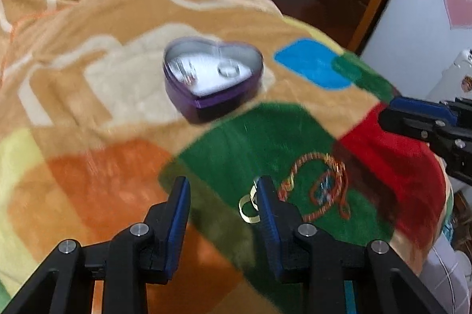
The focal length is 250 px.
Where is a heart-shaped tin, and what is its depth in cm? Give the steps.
Position in the image: (213, 80)
Edges: (165, 76), (258, 87)
Apparent size = √((258 - 165)² + (87 - 76)²) = 94 px
True size ≈ 8.8 cm
Distance = focal length · true size / apparent size = 250 · 8.8 / 94 = 23.4 cm
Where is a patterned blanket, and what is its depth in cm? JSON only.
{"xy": [84, 112], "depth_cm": 21.0}
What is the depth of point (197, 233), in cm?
14.5
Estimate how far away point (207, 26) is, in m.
0.32
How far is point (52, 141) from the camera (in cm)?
15.5
